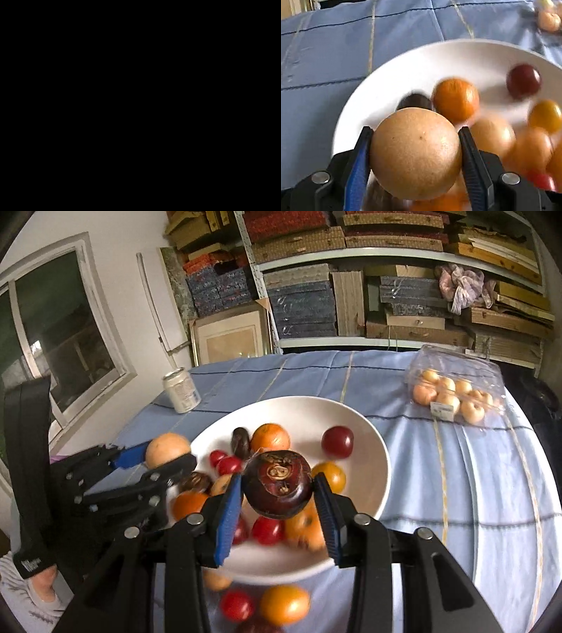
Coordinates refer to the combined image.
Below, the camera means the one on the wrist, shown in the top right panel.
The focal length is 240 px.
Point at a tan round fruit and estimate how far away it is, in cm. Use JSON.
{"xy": [416, 153], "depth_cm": 9.3}
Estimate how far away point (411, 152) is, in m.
0.093
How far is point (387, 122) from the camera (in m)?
0.107
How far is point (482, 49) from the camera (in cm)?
28.0
